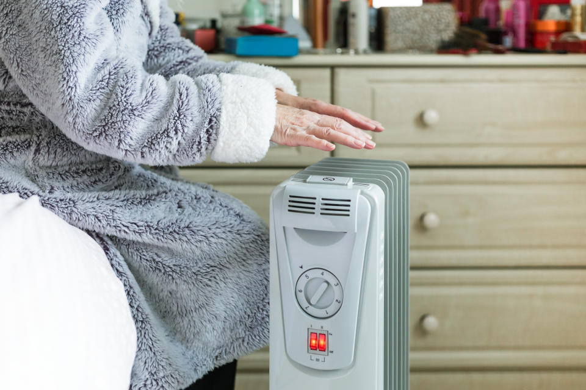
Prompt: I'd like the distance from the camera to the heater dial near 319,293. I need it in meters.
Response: About 1.203 meters.

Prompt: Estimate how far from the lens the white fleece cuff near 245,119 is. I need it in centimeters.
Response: About 121.3 centimeters.

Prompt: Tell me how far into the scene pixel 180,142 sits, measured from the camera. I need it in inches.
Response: About 47.5 inches.

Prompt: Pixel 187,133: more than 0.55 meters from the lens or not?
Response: Yes.

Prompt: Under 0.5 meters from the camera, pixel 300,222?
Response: No.

